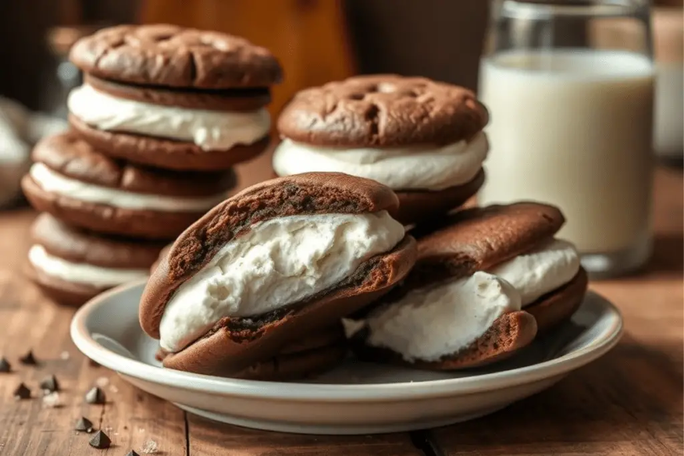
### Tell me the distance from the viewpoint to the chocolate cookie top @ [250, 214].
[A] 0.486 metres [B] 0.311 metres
A

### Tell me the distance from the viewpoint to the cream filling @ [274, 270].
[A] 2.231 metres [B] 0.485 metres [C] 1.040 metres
B

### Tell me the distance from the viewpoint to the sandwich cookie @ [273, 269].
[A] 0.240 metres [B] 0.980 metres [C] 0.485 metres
C

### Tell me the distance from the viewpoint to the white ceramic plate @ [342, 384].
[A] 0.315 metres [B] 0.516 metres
B

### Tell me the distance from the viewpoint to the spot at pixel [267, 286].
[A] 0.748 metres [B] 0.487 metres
B

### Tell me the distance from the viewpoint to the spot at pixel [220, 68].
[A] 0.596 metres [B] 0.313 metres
A

